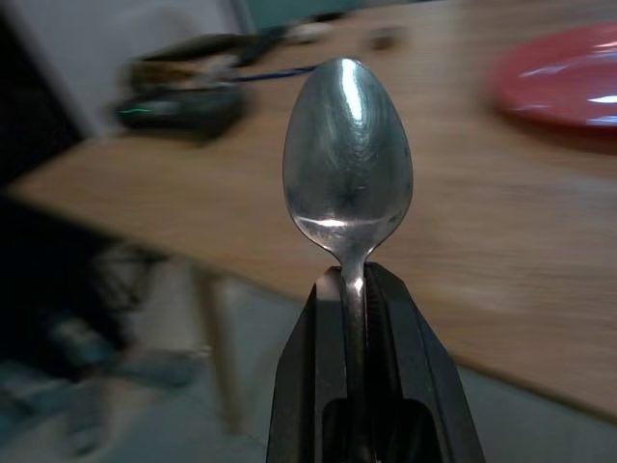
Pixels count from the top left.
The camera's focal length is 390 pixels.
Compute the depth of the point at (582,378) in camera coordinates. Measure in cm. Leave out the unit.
15.2
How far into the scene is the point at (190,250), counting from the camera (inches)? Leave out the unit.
11.2
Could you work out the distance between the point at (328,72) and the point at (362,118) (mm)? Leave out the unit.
20
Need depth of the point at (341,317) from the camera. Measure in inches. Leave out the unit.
3.2
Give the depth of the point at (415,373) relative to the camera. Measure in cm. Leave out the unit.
6.9
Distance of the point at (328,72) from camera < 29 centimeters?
yes
